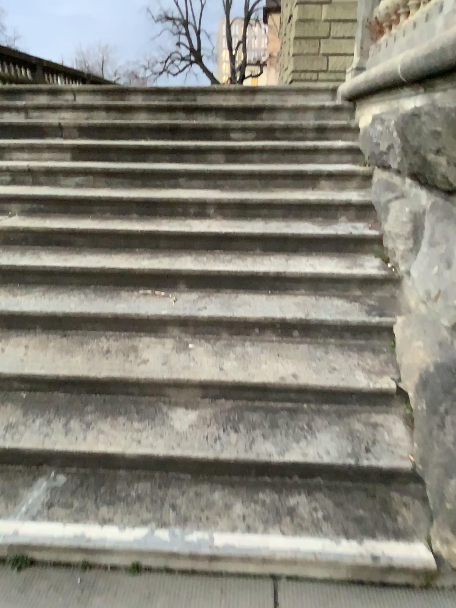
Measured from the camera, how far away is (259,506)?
1.84 metres

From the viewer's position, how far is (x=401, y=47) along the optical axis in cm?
324

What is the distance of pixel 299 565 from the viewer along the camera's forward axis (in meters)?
1.62

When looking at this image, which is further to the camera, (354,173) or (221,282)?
(354,173)

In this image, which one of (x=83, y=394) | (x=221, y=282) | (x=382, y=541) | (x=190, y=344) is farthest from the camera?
(x=221, y=282)

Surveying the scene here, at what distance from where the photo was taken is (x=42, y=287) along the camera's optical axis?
2.78 metres

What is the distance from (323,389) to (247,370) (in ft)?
1.13

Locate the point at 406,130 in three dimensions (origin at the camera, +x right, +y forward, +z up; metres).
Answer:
(0.70, 1.97, 0.66)

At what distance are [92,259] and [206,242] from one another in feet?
2.25

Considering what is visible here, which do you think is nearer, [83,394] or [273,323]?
[83,394]

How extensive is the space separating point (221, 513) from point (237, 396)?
559mm

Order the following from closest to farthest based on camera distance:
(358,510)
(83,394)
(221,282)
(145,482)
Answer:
(358,510) → (145,482) → (83,394) → (221,282)

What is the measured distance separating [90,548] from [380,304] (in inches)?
69.1

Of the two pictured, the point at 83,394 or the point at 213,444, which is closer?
the point at 213,444

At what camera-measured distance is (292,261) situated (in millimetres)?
2895

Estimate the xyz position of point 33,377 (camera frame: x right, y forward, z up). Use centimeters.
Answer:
(-86, 223, -36)

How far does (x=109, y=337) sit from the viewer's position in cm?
251

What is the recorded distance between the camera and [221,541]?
1672 millimetres

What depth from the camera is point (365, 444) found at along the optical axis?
2.01 meters

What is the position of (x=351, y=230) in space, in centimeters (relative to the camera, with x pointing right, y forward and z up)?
(74, 300, 40)

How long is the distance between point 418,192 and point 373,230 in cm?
67

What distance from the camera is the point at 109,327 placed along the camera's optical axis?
8.44ft

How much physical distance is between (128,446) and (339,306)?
1.27 meters
